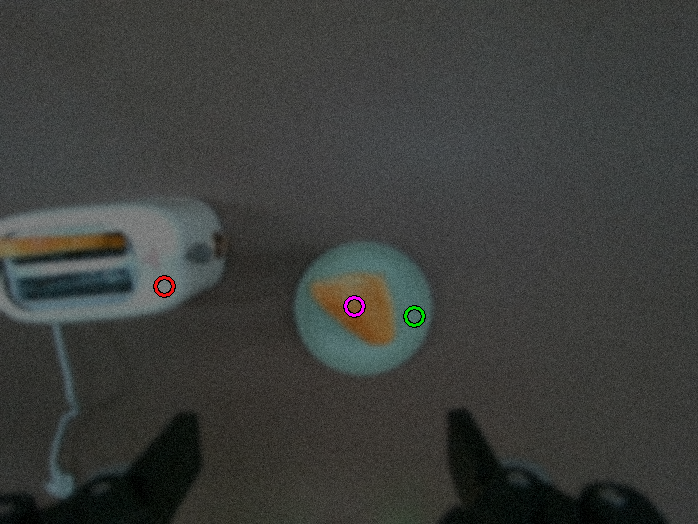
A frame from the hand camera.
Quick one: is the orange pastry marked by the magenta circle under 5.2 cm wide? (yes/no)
no
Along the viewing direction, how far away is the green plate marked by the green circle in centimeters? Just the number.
63.1
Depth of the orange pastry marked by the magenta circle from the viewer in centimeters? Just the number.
59.3
